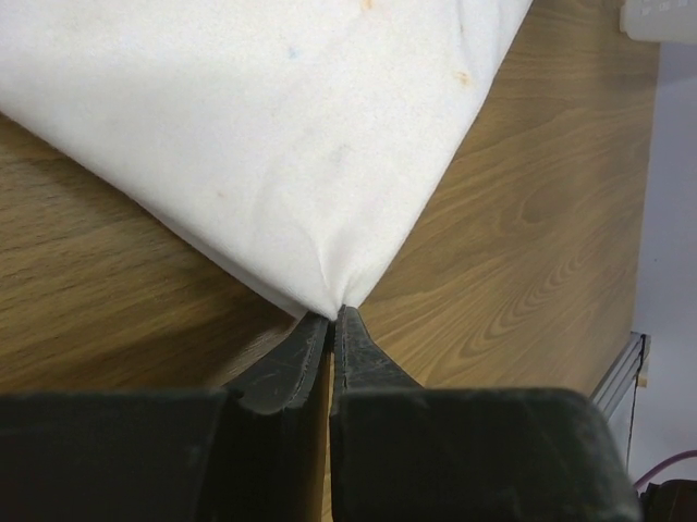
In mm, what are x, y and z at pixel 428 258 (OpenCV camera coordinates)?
(39, -5, 219)

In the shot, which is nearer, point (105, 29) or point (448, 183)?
point (105, 29)

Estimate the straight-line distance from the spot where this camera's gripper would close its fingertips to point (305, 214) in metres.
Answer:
0.04

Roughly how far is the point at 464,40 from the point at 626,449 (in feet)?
2.54

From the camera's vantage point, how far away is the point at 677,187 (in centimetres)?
55.0

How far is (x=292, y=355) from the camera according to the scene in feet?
0.32

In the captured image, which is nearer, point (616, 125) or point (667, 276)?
point (616, 125)

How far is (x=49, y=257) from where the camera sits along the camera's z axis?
0.10 metres

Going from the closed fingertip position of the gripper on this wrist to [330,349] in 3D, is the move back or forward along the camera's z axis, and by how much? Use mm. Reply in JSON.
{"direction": "back", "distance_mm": 23}

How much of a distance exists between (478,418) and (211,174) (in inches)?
4.06

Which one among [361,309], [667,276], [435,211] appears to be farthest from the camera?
[667,276]

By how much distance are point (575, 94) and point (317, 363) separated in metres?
0.34

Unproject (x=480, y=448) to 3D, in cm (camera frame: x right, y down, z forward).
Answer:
(1.0, 1.3, 3.1)

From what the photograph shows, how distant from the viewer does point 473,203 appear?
0.799ft

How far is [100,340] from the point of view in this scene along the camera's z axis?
0.375ft

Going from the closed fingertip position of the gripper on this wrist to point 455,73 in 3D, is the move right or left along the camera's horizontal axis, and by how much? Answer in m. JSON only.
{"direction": "right", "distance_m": 0.047}

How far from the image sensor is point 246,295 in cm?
14.5

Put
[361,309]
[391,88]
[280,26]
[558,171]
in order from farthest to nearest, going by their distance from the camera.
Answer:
[558,171], [361,309], [391,88], [280,26]

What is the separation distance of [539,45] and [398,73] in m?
0.18

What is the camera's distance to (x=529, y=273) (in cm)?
31.6

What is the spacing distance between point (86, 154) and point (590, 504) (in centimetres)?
11.4

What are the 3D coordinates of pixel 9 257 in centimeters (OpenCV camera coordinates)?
(-7.9, -0.2, 9.8)

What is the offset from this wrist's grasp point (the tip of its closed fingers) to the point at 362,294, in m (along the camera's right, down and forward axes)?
(0.010, -0.007, 0.002)

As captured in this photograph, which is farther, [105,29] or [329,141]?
[329,141]

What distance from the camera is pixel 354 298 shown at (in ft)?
0.49

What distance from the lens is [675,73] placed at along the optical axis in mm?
515

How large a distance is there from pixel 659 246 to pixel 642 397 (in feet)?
0.86
